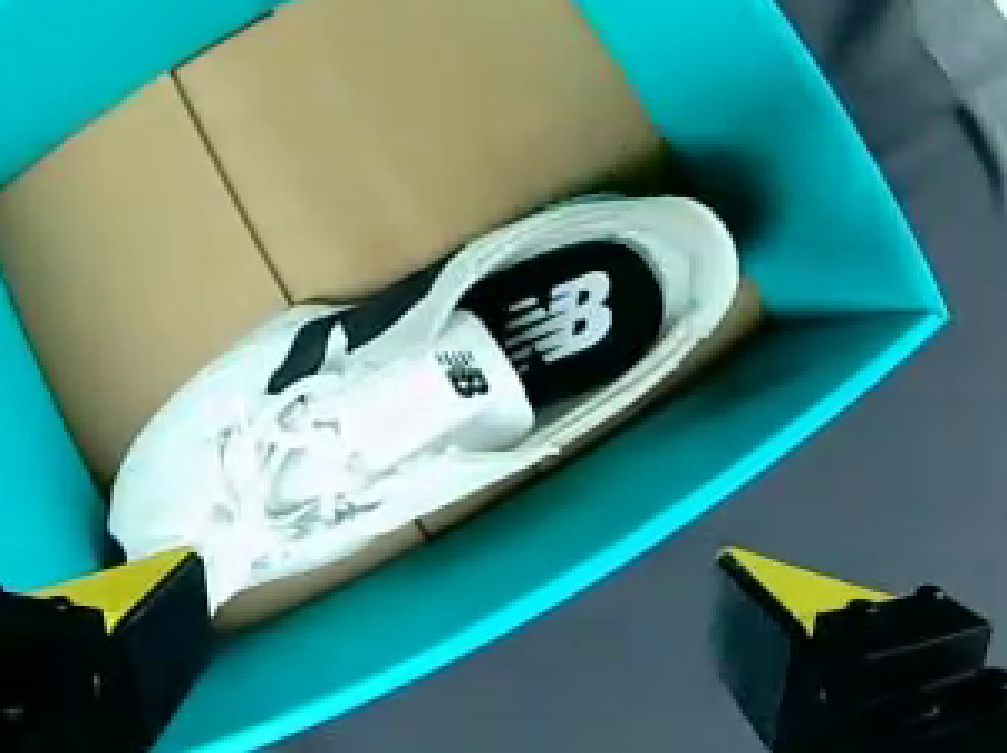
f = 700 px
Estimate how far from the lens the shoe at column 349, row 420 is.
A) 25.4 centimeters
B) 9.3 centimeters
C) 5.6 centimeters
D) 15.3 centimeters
A
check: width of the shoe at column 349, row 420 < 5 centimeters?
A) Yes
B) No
B
